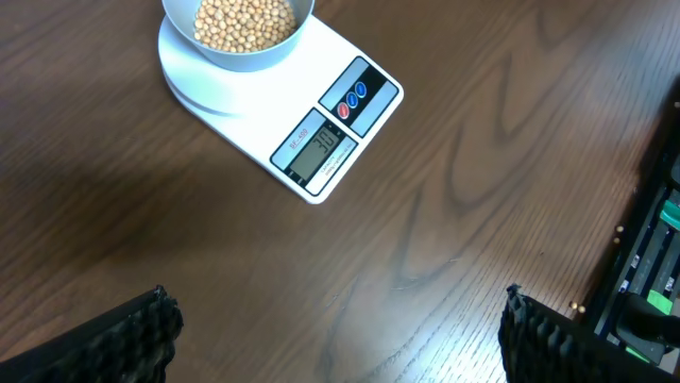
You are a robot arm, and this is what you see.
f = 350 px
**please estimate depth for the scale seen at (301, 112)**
Around 323 mm

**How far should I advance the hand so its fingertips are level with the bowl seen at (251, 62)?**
Around 224 mm

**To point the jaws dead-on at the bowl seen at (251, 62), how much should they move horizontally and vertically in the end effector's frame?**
Left 73 mm; up 44 mm

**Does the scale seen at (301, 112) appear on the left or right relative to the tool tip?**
Left

